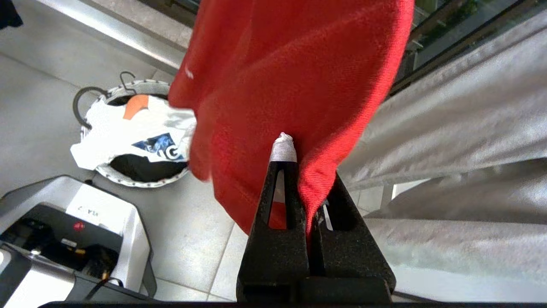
The distance from the camera to the white T-shirt at (141,128) comes out to 0.90m.
Looking through the camera, point (41,23) is about 1.21m away.
The scene depth at the grey machine at (64,231) is 0.86m.
